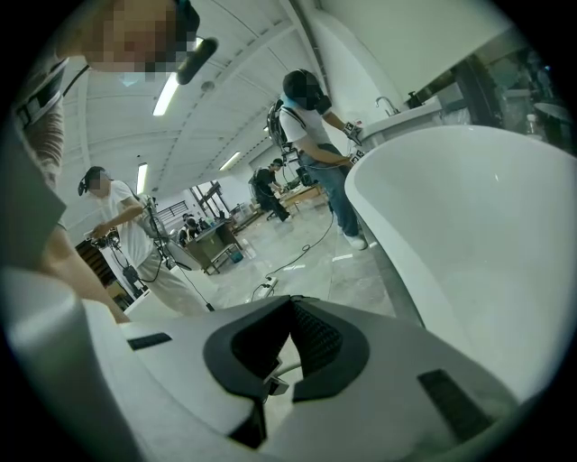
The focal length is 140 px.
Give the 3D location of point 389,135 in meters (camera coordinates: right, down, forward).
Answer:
(0.529, -0.501, 0.544)

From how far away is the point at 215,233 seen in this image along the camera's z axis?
104.79 inches

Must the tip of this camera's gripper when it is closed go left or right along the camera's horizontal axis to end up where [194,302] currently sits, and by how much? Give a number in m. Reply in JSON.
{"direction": "left", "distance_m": 0.827}

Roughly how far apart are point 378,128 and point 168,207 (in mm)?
5565

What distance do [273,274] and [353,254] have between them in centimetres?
80.8

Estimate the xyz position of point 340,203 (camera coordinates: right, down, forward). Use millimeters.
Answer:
(376, -196, 968)

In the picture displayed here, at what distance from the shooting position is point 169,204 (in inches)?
146.03

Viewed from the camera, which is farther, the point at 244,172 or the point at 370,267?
the point at 244,172

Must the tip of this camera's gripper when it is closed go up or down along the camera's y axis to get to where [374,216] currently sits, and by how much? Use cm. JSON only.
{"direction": "up", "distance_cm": 7.7}

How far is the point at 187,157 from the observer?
9.795 feet

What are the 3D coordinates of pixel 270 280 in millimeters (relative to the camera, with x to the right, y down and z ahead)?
(-187, 478, 1242)

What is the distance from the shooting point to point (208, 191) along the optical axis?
4030 mm

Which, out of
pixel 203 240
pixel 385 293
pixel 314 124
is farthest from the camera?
pixel 203 240

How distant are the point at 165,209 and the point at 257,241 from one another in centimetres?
375.8

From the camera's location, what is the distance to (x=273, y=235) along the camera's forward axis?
2.515m

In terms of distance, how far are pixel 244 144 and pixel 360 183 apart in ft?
15.536

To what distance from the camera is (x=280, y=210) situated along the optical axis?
2.992 m

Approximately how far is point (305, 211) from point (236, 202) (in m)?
2.614

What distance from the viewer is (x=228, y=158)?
398.8 centimetres

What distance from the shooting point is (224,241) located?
277.7 cm

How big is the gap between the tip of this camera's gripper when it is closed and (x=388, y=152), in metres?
0.656

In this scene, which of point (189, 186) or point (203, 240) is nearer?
point (203, 240)

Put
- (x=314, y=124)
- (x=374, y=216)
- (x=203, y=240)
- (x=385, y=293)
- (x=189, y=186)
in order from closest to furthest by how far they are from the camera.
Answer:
(x=374, y=216) → (x=385, y=293) → (x=314, y=124) → (x=203, y=240) → (x=189, y=186)

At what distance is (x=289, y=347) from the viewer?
629mm

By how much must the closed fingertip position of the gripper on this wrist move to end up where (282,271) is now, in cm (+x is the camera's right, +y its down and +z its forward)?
(-6.5, 36.5, 123.4)

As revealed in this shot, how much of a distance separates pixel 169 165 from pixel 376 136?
4.438m

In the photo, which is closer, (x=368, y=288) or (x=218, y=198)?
(x=368, y=288)
